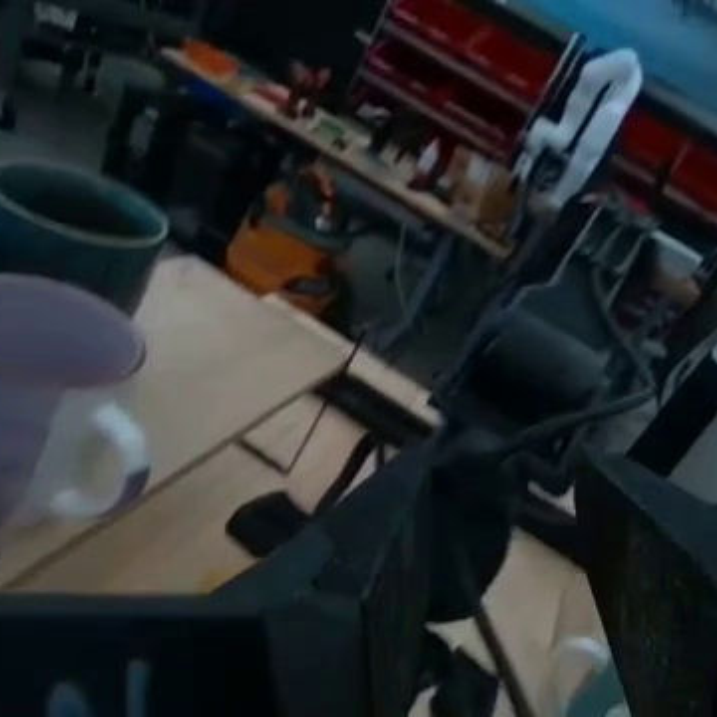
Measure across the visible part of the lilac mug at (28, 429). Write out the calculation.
Actual span ≈ 11.5 cm
Endpoints: (23, 276), (31, 521)
Span in pixels = √((31 - 23)² + (521 - 276)²) = 245 px
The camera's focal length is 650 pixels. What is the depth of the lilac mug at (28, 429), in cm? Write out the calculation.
Distance = focal length · actual span / span in pixels = 650 · 11.5 / 245 = 30.5 cm
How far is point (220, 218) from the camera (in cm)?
285.3
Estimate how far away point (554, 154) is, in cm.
260.1
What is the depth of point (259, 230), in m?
2.625
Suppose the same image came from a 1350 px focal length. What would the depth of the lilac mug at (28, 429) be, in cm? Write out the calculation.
Distance = focal length · actual span / span in pixels = 1350 · 11.5 / 245 = 63.4 cm
